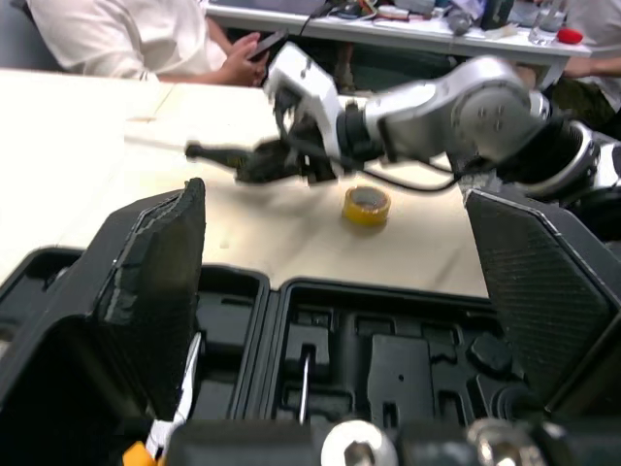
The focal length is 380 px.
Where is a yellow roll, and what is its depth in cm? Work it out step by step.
Pixel: (368, 205)
Edges: (343, 201), (388, 210)
Span in the image = sqrt((388 - 343)^2 + (210 - 201)^2) = 46 px
Real span: about 4.7 cm
Distance = focal length * real span / span in the image = 380 * 4.7 / 46 = 38.8 cm
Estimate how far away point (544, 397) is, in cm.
7.0
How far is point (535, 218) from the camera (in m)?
0.073
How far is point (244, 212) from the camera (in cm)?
39.9
